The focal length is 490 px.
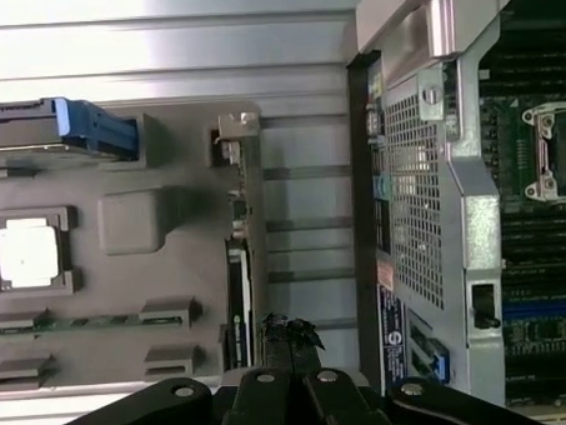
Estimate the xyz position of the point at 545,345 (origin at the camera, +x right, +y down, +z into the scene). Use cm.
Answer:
(19.9, 10.1, 38.2)

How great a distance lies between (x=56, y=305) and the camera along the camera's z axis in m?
0.37

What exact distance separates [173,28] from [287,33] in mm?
87

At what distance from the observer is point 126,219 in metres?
0.23

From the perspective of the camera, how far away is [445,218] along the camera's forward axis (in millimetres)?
236

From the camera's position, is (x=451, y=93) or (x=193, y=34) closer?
(x=451, y=93)

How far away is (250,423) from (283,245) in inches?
11.56

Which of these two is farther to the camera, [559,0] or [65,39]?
[65,39]

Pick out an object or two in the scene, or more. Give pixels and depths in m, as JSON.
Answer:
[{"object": "computer case", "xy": [455, 198], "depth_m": 0.223}, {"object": "gpu", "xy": [238, 260], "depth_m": 0.299}]

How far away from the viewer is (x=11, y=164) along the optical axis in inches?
11.56

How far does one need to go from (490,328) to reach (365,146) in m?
0.18

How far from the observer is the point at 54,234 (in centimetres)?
34.9

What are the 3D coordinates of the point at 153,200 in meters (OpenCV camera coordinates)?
(-0.061, -0.006, 0.230)

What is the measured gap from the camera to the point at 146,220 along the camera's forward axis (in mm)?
230

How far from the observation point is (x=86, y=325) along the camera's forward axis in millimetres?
355

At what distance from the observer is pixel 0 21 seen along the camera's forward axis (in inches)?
14.08

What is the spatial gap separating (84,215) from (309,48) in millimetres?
212

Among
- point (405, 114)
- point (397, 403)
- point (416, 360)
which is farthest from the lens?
point (416, 360)
